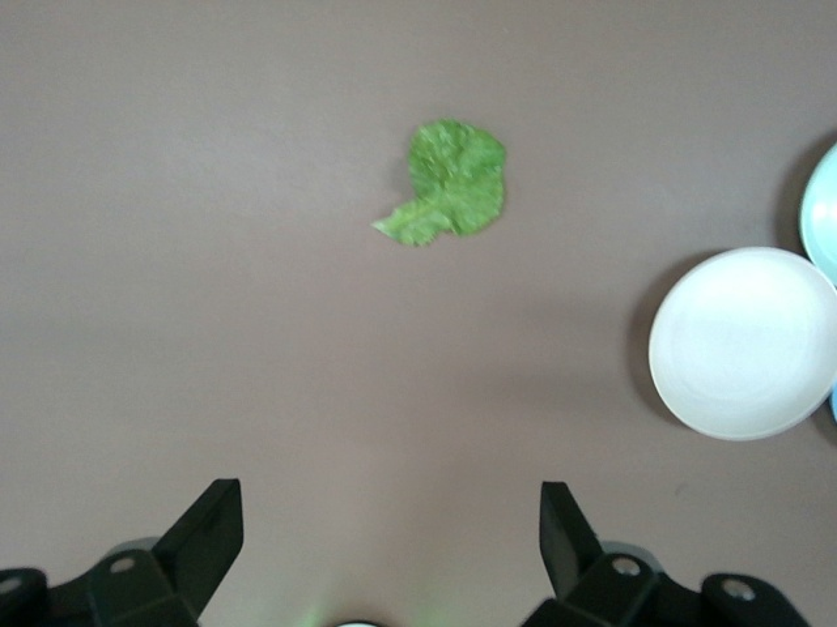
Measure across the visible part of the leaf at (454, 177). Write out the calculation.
True size: about 14.2 cm
Edges: (424, 244), (477, 129)
Apparent size = sqrt((477 - 424)^2 + (244 - 129)^2) = 127 px
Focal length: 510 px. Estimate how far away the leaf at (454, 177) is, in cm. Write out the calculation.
Depth = focal length * true size / apparent size = 510 * 14.2 / 127 = 57.0 cm
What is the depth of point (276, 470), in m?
0.642
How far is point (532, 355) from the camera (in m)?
0.612
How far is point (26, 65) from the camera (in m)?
0.574
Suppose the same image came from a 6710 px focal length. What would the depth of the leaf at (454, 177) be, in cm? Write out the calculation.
Depth = focal length * true size / apparent size = 6710 * 14.2 / 127 = 750.3 cm
